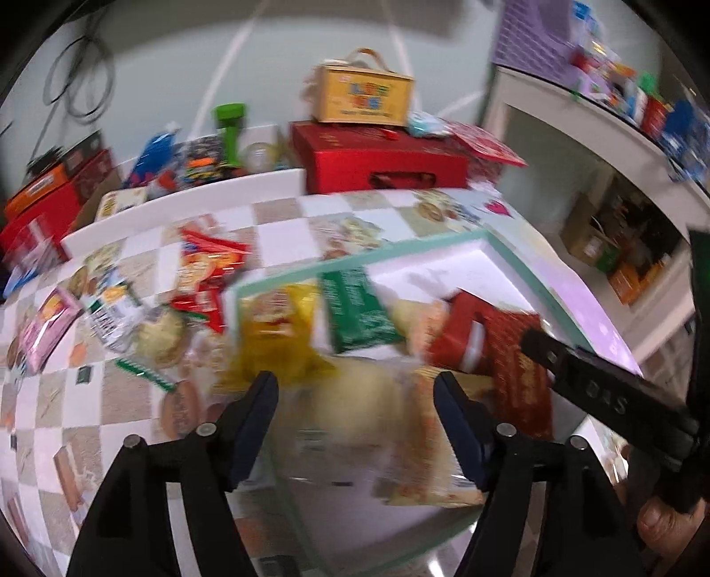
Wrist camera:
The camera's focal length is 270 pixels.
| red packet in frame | True. |
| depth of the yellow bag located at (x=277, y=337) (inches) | 6 |
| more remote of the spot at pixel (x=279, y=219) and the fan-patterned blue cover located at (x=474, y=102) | Not in view. |
